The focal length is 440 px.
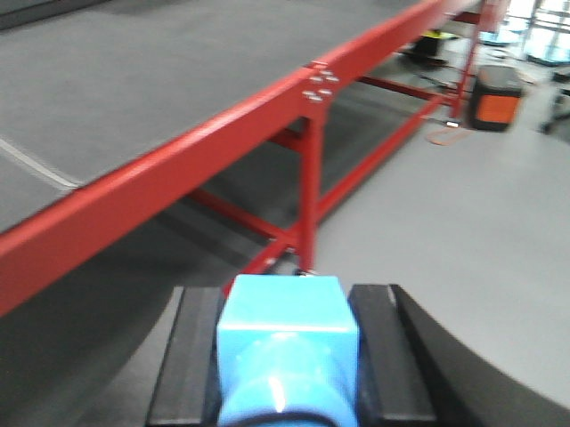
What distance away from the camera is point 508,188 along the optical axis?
1.94m

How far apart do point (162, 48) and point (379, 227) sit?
1075 millimetres

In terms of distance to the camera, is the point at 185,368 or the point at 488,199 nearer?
the point at 185,368

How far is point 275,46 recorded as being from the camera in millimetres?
1072

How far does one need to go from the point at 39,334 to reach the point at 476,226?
1607 millimetres

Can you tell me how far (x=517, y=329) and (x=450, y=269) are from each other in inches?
11.10

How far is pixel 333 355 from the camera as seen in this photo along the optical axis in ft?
0.32

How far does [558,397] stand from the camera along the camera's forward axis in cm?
122.9

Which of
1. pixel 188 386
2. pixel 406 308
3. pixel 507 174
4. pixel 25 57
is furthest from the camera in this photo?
pixel 507 174

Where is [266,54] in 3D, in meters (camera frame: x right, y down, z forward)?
(-0.043, -0.353, 1.081)

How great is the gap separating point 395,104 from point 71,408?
2.13 meters

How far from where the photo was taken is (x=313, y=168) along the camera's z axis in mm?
1206

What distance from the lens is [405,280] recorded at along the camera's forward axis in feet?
5.10

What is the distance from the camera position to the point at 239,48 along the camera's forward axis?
3.567 ft

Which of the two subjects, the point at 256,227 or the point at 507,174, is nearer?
the point at 256,227

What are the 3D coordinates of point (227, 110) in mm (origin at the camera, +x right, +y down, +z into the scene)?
(-106, -165, 823)

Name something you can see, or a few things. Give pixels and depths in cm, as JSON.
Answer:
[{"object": "blue block", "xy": [285, 348], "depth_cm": 9.4}]

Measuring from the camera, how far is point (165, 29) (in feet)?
3.54
